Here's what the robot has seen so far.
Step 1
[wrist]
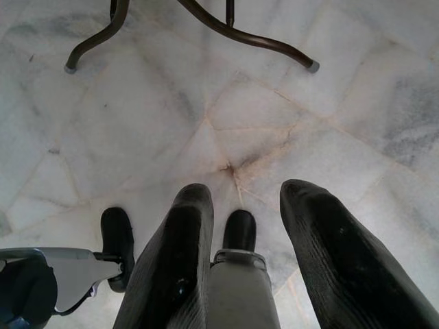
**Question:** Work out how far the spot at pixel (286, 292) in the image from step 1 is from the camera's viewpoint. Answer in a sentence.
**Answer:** The distance from the camera to the spot at pixel (286, 292) in the image from step 1 is 61.6 cm.

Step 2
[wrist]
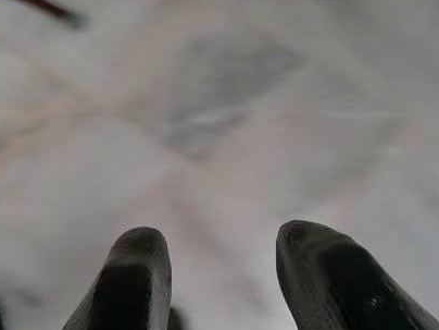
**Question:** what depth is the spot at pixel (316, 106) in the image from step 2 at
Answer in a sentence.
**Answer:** The z-distance from the camera to the spot at pixel (316, 106) in the image from step 2 is 77.8 cm.

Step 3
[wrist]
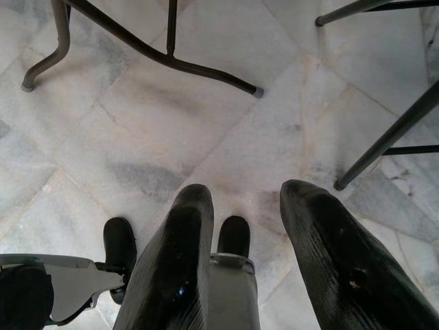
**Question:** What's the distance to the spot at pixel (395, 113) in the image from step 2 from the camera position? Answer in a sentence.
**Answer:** The spot at pixel (395, 113) in the image from step 2 lies at roughly 79.8 cm from the camera.

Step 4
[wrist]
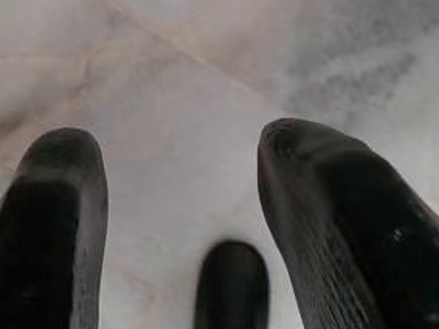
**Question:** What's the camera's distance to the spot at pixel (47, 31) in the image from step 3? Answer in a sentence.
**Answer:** Relative to the camera, the spot at pixel (47, 31) in the image from step 3 sits at a depth of 77.4 cm.

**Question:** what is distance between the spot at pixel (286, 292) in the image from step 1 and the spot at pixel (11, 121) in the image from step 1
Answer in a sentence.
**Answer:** Measured point to point, the spot at pixel (286, 292) in the image from step 1 and the spot at pixel (11, 121) in the image from step 1 are 83.7 cm apart.

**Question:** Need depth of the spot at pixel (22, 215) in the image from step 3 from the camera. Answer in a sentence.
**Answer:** Looking through the camera, the spot at pixel (22, 215) in the image from step 3 is about 69.3 cm away.

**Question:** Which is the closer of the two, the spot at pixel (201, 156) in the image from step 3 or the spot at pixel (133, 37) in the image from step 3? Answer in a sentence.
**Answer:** In the comparison between the spot at pixel (201, 156) in the image from step 3 and the spot at pixel (133, 37) in the image from step 3, the closer to the camera is the spot at pixel (133, 37) in the image from step 3.

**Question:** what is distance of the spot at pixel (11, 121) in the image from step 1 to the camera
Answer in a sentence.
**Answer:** By my estimate, the spot at pixel (11, 121) in the image from step 1 is 75.7 cm from the camera.

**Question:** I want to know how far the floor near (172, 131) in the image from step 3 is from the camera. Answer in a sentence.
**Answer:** From where the picture was taken, the floor near (172, 131) in the image from step 3 is about 69.7 cm away.

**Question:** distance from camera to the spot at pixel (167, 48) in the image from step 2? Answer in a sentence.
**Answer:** The spot at pixel (167, 48) in the image from step 2 is at a depth of 78.3 cm.

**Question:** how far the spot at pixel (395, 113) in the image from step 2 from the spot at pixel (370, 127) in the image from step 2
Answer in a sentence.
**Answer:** The spot at pixel (370, 127) in the image from step 2 lies at a distance from the spot at pixel (395, 113) in the image from step 2 of about 5.5 cm.

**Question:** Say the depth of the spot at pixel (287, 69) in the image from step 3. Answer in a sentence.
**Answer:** The range from the camera to the spot at pixel (287, 69) in the image from step 3 is 70.2 cm.

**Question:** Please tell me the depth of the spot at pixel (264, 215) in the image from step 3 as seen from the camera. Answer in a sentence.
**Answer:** The picture puts the spot at pixel (264, 215) in the image from step 3 at a depth of 65.1 cm.

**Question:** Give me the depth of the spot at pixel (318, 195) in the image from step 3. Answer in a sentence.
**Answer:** The spot at pixel (318, 195) in the image from step 3 sits 8.3 cm from the camera.

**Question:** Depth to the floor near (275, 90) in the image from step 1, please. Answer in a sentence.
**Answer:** From the lens, the floor near (275, 90) in the image from step 1 is about 67.9 cm away.

